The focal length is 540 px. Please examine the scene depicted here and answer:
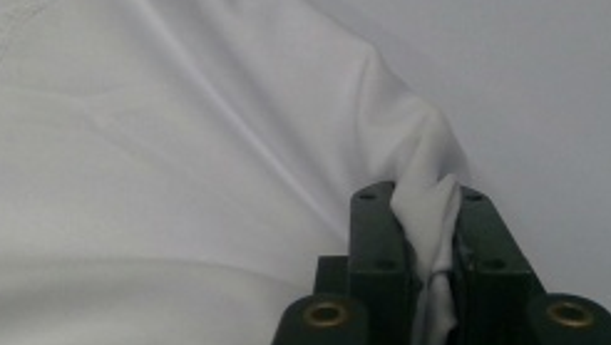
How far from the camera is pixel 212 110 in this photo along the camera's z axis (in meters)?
0.130

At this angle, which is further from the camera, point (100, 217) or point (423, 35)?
point (423, 35)

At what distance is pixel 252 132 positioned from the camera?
12.4cm

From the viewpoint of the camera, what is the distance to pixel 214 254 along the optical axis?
99mm

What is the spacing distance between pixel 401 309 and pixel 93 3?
0.134 m

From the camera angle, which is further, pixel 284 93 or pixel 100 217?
pixel 284 93

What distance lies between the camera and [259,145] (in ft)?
0.396

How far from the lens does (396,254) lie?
0.077 meters

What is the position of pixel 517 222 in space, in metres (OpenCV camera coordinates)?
(0.052, 0.012, 0.127)

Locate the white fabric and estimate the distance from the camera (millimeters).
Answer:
(93, 204), 108 millimeters

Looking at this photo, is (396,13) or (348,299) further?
(396,13)

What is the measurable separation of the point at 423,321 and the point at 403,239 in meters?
0.013

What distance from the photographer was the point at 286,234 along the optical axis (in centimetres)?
10.0

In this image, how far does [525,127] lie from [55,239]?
0.115 metres

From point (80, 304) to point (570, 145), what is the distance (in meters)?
0.121

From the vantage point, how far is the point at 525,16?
166 millimetres

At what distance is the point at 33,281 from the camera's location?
3.89 inches

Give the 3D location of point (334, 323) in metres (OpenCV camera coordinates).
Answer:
(0.004, 0.018, 0.065)
